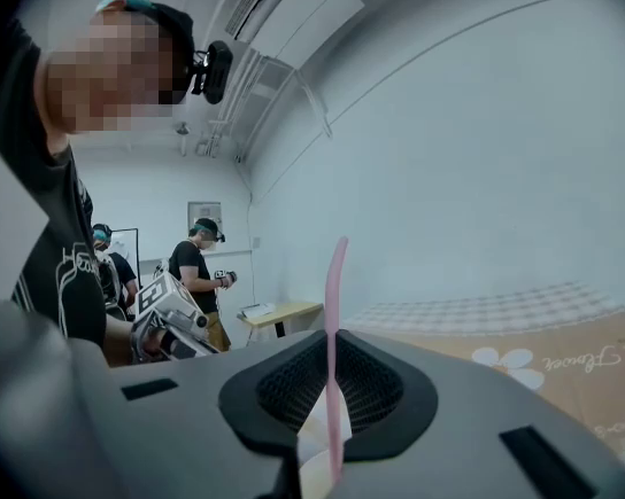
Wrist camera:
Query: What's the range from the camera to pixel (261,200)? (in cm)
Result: Estimated at 231.6 cm.
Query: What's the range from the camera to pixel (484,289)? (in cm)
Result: Estimated at 53.2 cm.
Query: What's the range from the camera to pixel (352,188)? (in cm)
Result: Estimated at 111.0 cm.
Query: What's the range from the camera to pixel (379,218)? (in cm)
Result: Estimated at 96.9 cm.
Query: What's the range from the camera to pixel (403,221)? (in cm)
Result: Estimated at 85.1 cm.
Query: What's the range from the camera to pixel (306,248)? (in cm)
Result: Estimated at 157.1 cm.
